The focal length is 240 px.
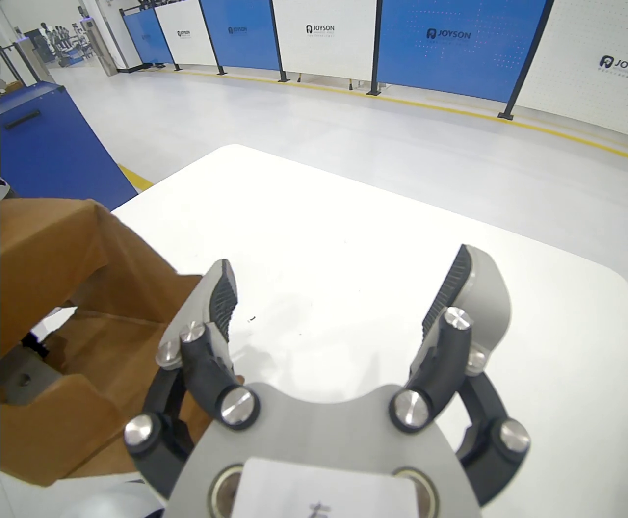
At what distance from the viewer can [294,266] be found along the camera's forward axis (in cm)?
41.2

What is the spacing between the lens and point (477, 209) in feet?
5.028

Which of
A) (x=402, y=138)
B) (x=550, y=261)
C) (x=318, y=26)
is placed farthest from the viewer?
(x=318, y=26)

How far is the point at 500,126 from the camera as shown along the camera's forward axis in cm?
226.4

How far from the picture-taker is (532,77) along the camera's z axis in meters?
2.000

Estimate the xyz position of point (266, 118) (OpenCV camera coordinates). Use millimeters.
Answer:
(-665, -1499, 2614)

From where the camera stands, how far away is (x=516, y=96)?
217.7 cm

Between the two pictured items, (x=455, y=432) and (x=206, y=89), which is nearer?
(x=455, y=432)

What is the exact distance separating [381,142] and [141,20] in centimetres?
583.1

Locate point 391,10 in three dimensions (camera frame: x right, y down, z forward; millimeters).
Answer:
(683, -2513, 2320)

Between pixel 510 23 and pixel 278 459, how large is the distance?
10.213ft

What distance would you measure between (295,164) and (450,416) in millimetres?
604

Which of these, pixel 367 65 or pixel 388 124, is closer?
pixel 388 124

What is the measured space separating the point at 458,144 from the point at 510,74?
923mm

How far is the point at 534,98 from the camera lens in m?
2.106

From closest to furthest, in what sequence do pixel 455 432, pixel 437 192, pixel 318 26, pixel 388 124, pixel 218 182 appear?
pixel 455 432 → pixel 218 182 → pixel 437 192 → pixel 388 124 → pixel 318 26

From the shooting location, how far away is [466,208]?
5.062 ft

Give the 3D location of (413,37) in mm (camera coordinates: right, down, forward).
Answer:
(927, -2256, 2378)

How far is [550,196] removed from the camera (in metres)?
1.578

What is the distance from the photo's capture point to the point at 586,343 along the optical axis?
0.312m

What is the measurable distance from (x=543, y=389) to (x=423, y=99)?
334.0cm

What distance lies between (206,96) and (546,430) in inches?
171.70

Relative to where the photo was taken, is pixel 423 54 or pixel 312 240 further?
pixel 423 54
